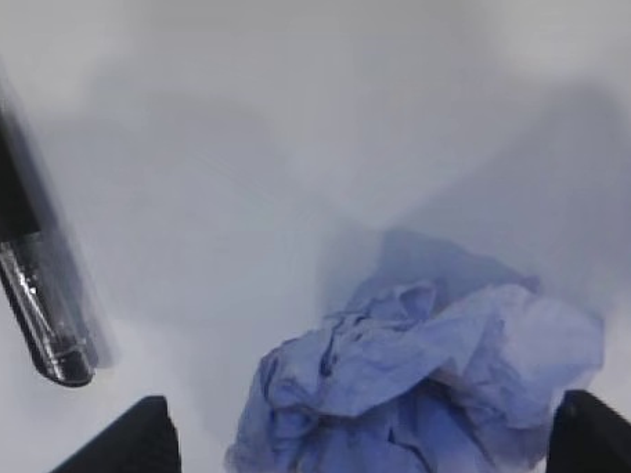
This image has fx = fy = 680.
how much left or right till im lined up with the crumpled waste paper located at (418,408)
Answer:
From here, 11 mm to the right.
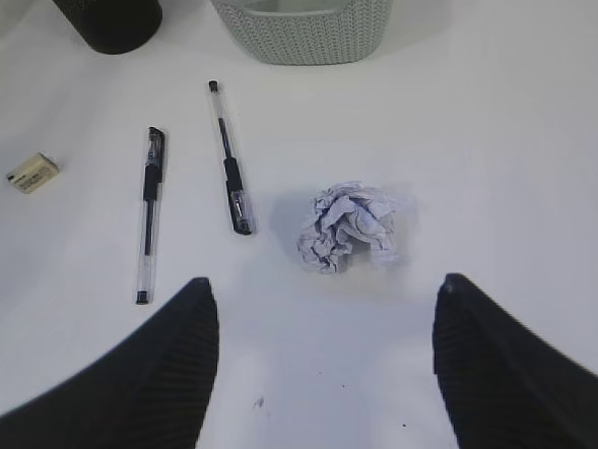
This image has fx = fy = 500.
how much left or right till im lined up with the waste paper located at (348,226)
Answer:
From here, 21 mm to the right.
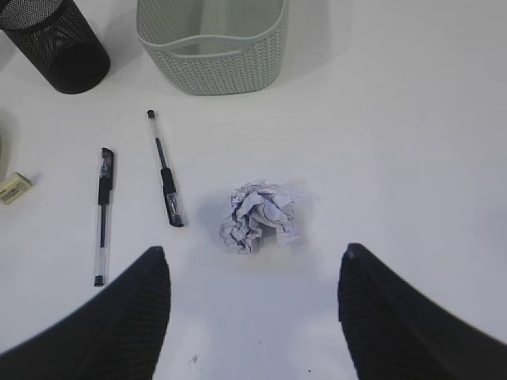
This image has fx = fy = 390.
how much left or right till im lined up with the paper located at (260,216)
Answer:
From here, 11 mm to the right.
